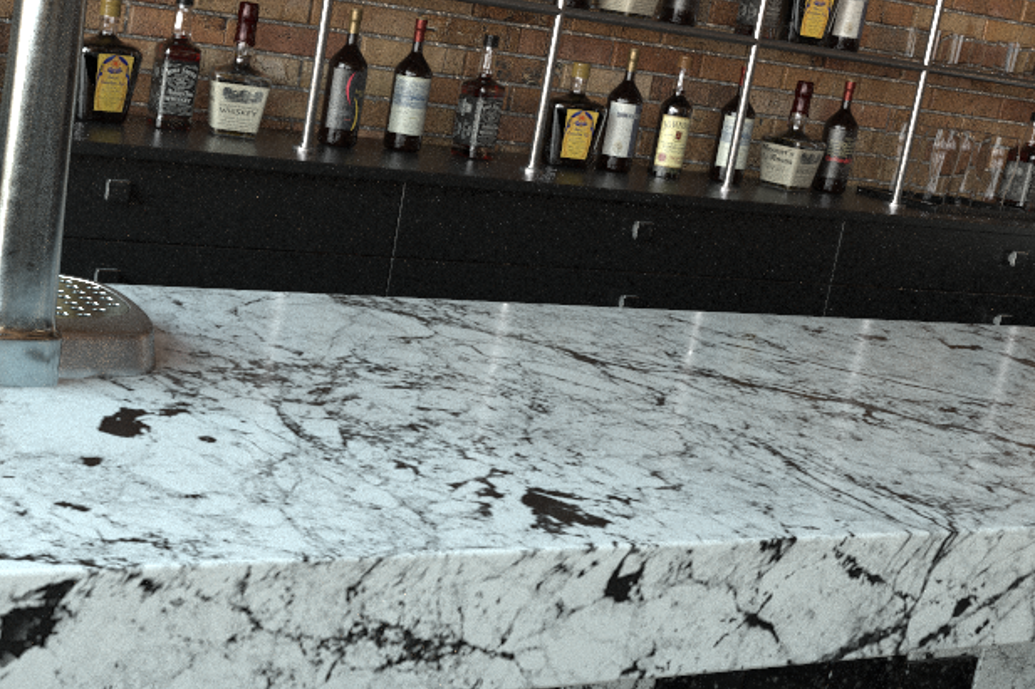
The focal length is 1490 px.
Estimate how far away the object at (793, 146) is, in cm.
380.3
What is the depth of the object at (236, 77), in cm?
310.8
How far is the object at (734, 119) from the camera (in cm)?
373.9
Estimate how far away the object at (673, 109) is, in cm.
364.1
